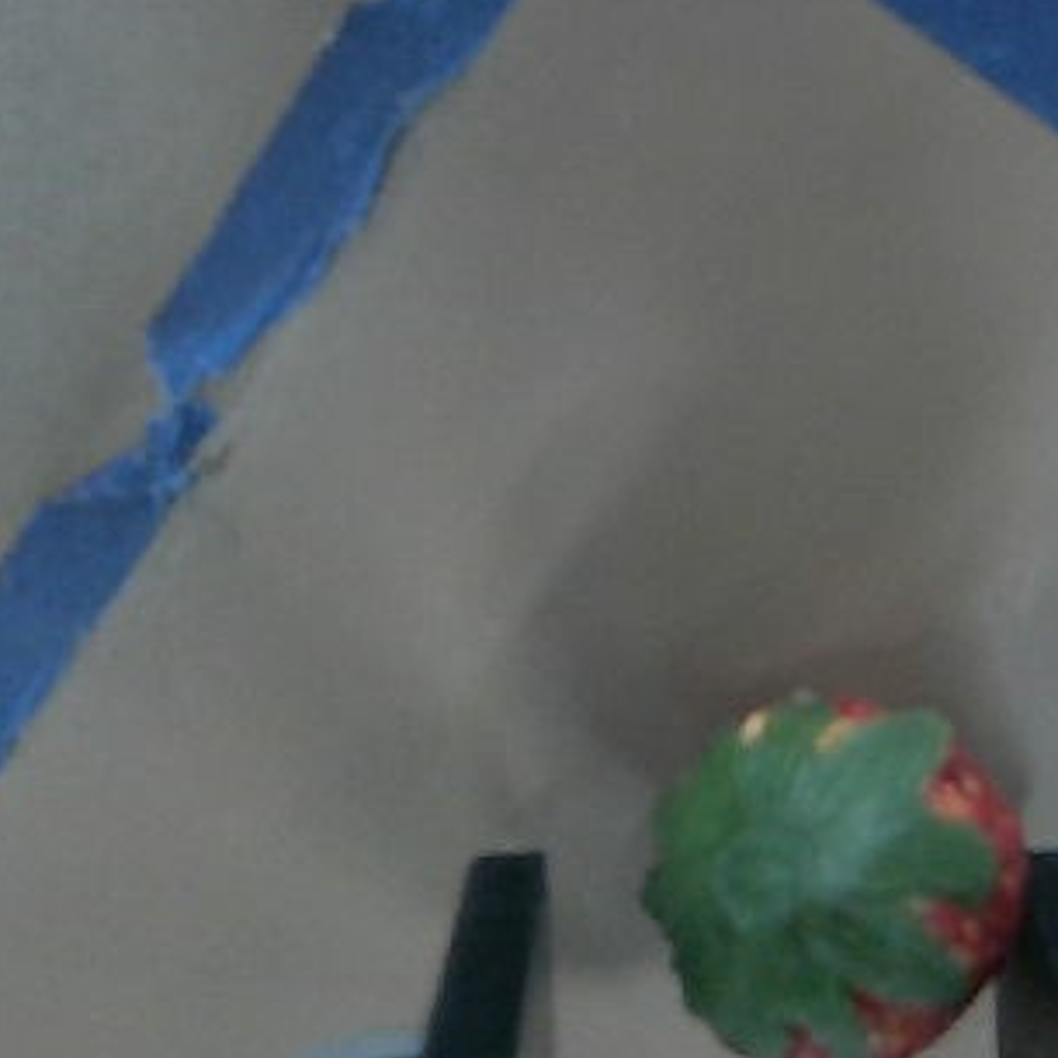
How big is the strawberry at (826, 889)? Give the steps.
Actual span ≈ 2.9 cm
Edge pixels: (700, 1016), (963, 753)
Span in the image = √((963 − 700)² + (1016 − 753)²) = 372 px
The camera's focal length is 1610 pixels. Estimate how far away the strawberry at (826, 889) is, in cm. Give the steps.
Depth = focal length × actual span ÷ span in the image = 1610 × 2.9 ÷ 372 = 12.6 cm
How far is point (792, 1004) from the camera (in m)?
0.122
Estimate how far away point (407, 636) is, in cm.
14.3
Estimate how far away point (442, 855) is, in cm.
15.3
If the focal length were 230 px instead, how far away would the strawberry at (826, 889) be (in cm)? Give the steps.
Depth = focal length × actual span ÷ span in the image = 230 × 2.9 ÷ 372 = 1.8 cm
